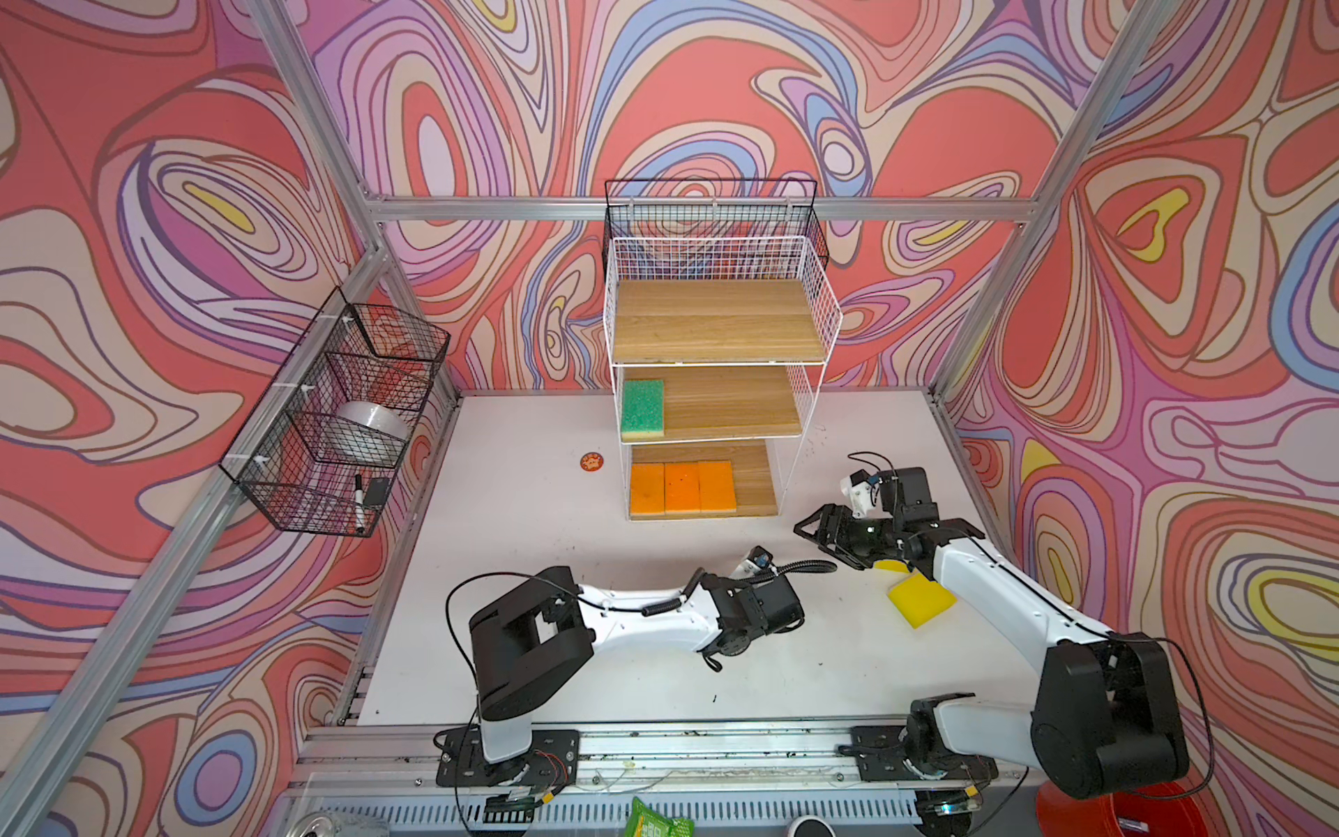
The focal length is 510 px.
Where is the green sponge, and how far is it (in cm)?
(643, 403), 84.6 cm
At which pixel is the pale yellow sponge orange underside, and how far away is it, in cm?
(717, 492), 102.4 cm
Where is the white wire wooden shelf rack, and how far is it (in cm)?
(737, 333), 74.0 cm
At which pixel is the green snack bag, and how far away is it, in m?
(641, 820), 0.685 m
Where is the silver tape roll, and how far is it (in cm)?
(372, 425), 71.5 cm
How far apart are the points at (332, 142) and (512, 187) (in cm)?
27.5
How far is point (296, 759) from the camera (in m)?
0.74
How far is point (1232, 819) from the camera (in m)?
0.62
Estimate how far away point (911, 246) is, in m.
1.02
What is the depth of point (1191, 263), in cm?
66.8
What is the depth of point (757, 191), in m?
0.94
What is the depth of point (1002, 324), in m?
1.06
